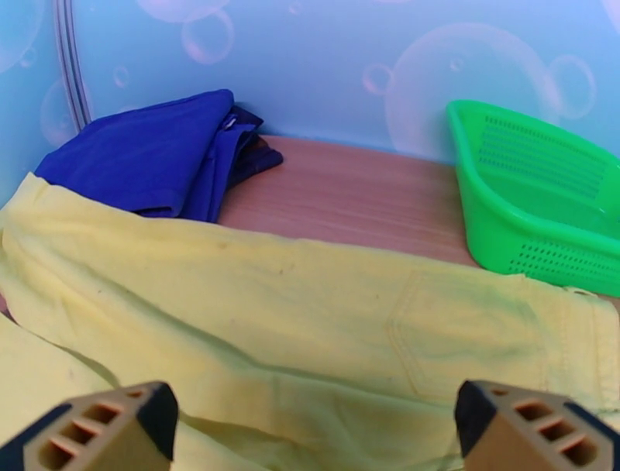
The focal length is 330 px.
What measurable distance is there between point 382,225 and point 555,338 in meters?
0.211

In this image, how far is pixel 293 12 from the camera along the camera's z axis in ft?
1.216

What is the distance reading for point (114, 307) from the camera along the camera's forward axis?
0.246 m

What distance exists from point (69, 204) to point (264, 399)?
11.46 inches

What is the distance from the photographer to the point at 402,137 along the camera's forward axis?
1.513ft

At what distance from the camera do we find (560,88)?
32.1 centimetres

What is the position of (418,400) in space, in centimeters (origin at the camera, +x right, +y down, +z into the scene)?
(6.9, 10.9, 19.8)

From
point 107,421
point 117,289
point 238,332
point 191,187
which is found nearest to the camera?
point 107,421

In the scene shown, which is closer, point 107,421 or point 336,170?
point 107,421

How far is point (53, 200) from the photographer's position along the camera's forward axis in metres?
0.275

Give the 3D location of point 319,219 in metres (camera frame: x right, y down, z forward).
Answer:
(0.002, -0.024, 0.335)

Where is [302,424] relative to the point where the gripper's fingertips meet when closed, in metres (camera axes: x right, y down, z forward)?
(-0.012, 0.065, 0.091)

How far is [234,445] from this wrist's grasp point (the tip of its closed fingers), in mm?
127

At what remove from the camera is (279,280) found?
0.278 m

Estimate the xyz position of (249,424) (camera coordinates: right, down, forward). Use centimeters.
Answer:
(-4.4, 11.8, 18.3)

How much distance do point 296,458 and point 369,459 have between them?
46 mm

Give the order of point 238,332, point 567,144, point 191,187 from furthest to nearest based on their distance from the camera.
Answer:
point 567,144, point 191,187, point 238,332

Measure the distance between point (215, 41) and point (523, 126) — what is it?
0.480 meters

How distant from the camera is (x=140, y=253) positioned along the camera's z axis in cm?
29.2

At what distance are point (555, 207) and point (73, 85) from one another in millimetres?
953

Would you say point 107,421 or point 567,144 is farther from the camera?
point 567,144

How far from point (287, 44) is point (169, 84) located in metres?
0.238

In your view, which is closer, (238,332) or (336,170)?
(238,332)

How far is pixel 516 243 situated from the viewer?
0.238 meters

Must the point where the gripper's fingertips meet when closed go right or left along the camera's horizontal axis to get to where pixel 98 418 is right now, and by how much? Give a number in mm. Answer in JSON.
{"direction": "left", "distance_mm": 63}

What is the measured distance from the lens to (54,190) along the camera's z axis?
278mm

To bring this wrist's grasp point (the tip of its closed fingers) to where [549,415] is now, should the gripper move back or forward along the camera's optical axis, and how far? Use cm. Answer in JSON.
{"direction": "back", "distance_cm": 3.0}
